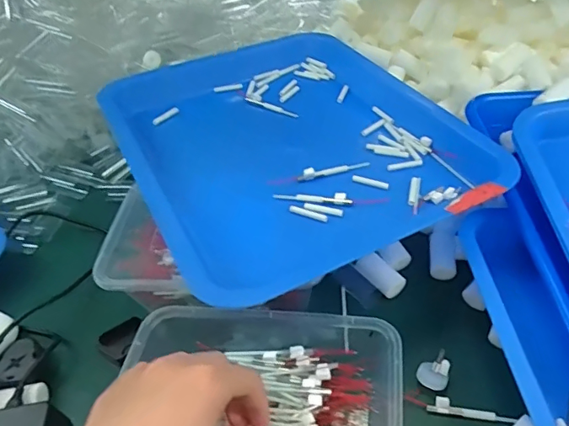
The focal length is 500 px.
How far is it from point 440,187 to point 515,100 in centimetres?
13.0

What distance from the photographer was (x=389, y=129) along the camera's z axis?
1.512 feet

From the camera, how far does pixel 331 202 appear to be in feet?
1.291

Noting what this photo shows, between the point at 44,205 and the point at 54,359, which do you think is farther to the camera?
the point at 44,205

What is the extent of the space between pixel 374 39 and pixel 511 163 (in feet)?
0.904

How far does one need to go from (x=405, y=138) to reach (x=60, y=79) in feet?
1.291

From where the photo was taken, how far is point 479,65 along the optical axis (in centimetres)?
51.3

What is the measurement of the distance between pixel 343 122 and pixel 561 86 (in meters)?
0.200

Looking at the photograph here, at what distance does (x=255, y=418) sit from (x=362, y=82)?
35.5 cm

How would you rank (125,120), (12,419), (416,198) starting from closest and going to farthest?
(12,419) → (416,198) → (125,120)

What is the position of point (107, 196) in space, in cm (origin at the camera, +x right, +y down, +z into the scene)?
(-18.4, -1.7, 53.6)

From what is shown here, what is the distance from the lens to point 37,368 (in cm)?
37.6

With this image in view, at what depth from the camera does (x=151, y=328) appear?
1.114 ft

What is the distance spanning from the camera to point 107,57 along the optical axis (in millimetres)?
576

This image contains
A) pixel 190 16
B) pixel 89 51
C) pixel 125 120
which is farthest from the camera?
pixel 190 16

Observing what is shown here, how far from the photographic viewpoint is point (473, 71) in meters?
0.490

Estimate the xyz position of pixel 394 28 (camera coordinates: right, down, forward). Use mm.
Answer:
(122, -206, 548)

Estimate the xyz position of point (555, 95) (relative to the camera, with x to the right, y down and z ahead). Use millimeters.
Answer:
(243, -106, 433)

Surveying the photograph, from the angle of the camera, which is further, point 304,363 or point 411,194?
point 411,194

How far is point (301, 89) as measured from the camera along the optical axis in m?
0.534

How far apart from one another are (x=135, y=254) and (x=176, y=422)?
0.187m

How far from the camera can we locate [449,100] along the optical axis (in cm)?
49.7

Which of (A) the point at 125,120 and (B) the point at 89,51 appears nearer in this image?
(A) the point at 125,120
